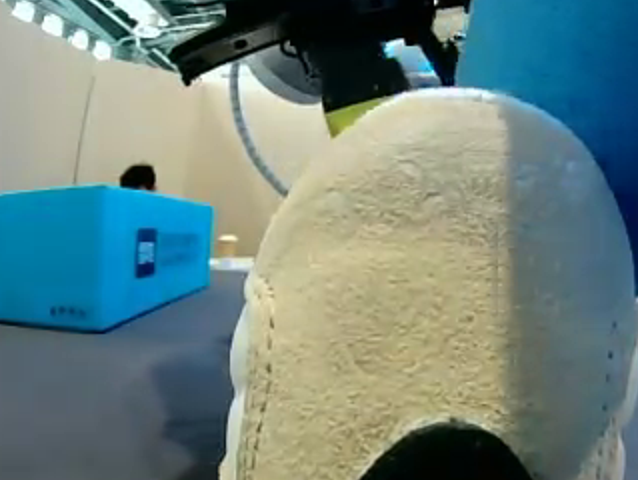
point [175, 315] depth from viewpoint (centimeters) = 48.6
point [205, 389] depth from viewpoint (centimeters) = 26.0
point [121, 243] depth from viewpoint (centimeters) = 41.2
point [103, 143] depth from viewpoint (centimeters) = 227.1
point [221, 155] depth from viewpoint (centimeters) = 264.2
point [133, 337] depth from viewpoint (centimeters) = 37.6
